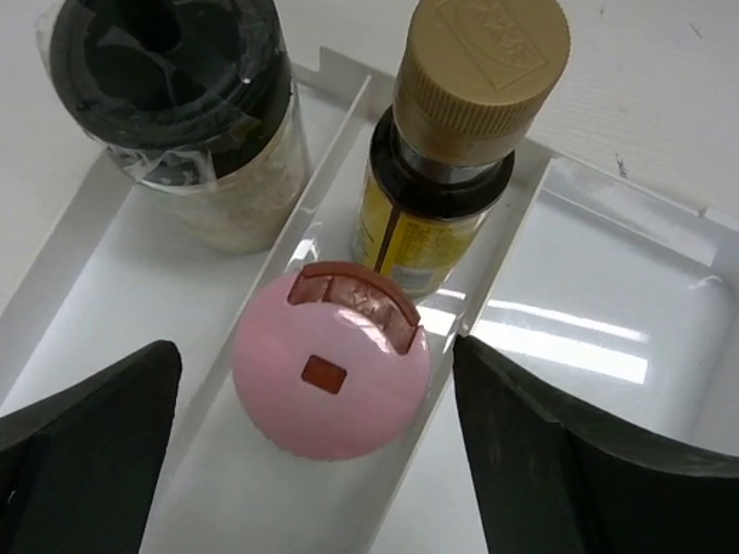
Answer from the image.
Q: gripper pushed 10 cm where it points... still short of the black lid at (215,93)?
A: no
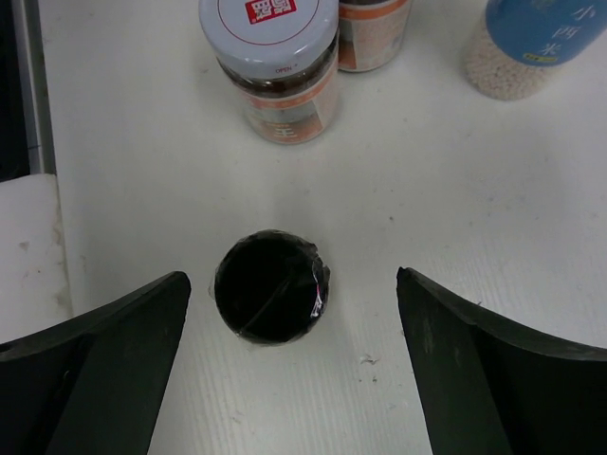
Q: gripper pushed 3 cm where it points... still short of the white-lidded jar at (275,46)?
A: yes
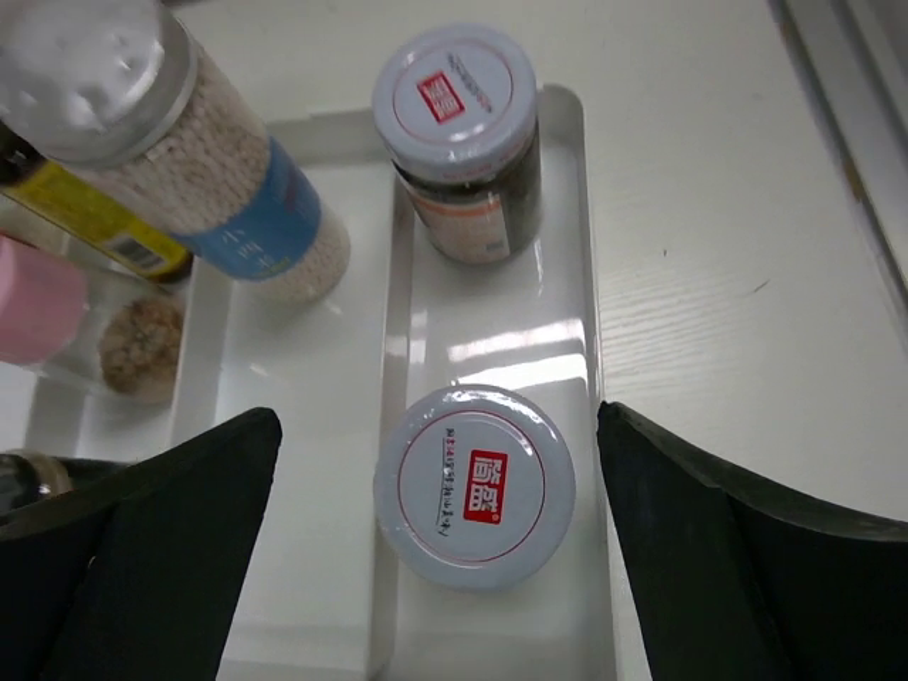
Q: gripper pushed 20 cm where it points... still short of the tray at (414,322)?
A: no
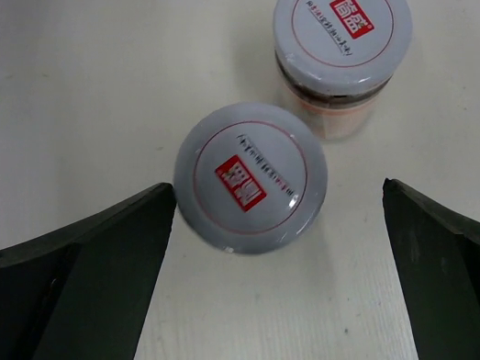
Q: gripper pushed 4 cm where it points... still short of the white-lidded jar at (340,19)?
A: yes
